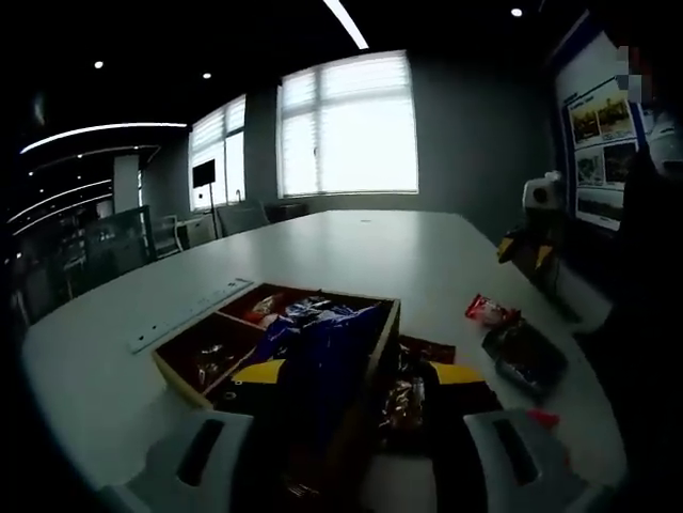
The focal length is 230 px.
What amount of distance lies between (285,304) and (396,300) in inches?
5.76

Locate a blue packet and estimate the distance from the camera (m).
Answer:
[326,347], 0.129 m

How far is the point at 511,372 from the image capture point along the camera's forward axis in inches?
6.08

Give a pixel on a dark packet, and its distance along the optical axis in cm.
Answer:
[525, 355], 16.2 cm

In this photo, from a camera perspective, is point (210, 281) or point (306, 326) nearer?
point (306, 326)

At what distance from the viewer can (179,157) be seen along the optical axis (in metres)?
3.083

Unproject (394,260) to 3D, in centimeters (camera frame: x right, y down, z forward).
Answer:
(9.8, 0.0, 53.9)

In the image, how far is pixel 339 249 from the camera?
655 mm

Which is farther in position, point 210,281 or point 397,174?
point 397,174

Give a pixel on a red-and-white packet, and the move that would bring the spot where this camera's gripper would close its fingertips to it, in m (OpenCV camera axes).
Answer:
(489, 310), offset (0.177, 0.014, 0.122)

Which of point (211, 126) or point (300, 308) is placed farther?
point (211, 126)

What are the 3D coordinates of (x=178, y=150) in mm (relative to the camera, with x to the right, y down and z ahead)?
(-3514, -2206, 3048)

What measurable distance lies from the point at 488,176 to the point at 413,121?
0.956m

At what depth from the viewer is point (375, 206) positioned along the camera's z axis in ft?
7.728

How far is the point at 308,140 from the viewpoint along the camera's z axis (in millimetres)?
2387

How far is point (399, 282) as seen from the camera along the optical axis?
409 mm

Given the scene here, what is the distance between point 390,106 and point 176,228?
300.0 cm

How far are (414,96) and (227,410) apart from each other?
2613 millimetres

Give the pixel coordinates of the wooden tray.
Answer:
[181, 376]

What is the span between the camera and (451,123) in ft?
5.924

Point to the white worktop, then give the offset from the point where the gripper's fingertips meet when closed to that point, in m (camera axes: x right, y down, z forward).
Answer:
[352,246], offset (-0.001, -0.093, 0.558)

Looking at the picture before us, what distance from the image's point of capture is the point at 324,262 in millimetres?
539
